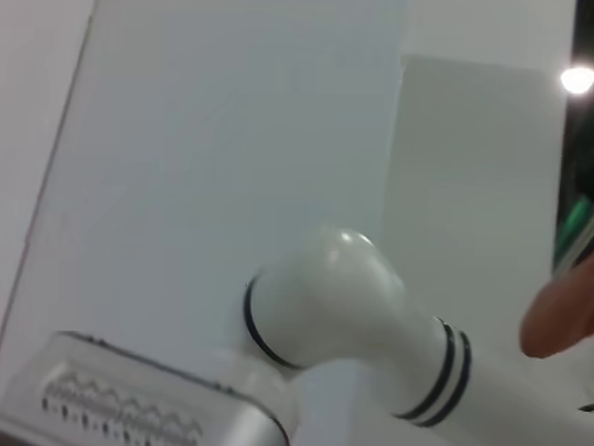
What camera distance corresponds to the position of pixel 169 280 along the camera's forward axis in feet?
3.23

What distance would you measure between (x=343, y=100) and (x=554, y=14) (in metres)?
1.30

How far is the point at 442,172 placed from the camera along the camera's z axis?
78.78 inches

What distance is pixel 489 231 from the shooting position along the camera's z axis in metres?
1.96

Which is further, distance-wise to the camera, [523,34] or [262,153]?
[523,34]

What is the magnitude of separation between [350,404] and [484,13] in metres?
1.46

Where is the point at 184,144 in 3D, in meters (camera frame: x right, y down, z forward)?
(-0.137, -0.096, 1.026)

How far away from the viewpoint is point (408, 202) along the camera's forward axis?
6.500 ft

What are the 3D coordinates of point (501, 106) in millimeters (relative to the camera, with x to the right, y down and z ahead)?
(504, -288, 2049)

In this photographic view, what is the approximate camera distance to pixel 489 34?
2102 mm

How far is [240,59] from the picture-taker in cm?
105.0

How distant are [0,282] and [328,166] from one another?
1.315 feet

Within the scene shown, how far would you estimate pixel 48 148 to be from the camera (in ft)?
3.35

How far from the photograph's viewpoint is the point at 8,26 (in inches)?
34.85

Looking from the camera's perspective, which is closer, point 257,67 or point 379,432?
point 257,67

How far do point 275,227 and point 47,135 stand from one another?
292 mm

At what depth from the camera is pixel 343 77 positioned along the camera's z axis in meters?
1.05

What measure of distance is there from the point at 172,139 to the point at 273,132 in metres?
0.12

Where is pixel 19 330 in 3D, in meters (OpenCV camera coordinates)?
(-0.317, 0.123, 0.977)

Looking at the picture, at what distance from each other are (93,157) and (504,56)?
135.1 cm
